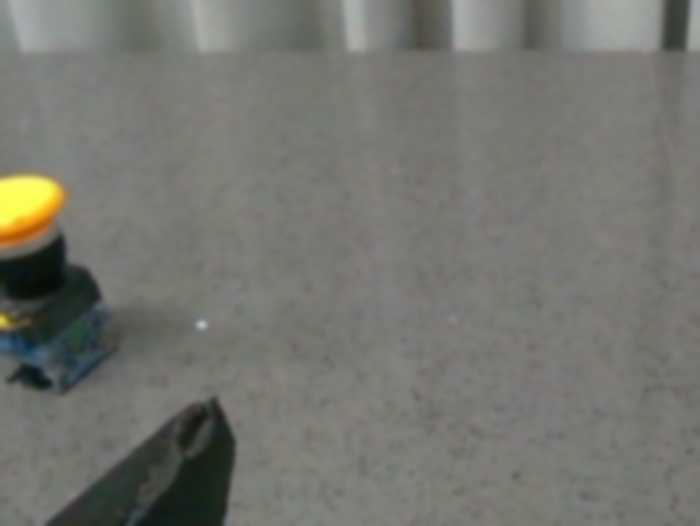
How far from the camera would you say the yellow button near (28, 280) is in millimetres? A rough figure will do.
349mm
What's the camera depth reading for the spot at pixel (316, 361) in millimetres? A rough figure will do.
373mm
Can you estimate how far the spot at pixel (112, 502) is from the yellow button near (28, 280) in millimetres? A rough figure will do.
281mm
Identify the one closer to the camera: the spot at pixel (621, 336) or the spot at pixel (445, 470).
The spot at pixel (445, 470)
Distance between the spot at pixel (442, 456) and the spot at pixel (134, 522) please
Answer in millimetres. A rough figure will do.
248mm
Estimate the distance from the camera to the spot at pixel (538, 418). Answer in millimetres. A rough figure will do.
330mm
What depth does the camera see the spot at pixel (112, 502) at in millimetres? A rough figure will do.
85mm
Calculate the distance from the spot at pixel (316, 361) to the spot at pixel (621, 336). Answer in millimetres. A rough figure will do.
126mm
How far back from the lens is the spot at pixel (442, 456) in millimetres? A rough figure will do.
320mm
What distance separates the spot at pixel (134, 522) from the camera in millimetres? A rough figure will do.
82mm
